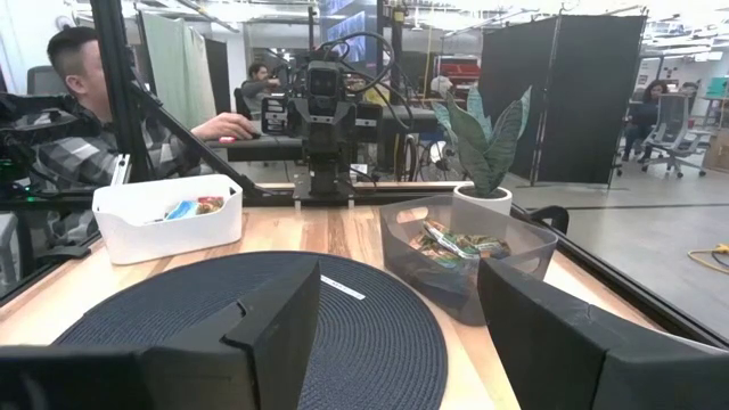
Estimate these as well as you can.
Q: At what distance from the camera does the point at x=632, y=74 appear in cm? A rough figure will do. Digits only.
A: 350
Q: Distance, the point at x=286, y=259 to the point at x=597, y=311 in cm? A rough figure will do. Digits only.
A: 49
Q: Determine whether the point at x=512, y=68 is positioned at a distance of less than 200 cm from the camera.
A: nope
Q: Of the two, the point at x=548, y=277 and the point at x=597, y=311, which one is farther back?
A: point at x=548, y=277
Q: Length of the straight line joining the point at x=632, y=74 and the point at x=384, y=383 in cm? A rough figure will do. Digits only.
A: 431
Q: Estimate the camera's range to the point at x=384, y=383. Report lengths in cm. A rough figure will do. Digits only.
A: 32
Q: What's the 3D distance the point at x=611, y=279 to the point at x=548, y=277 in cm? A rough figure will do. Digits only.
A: 7
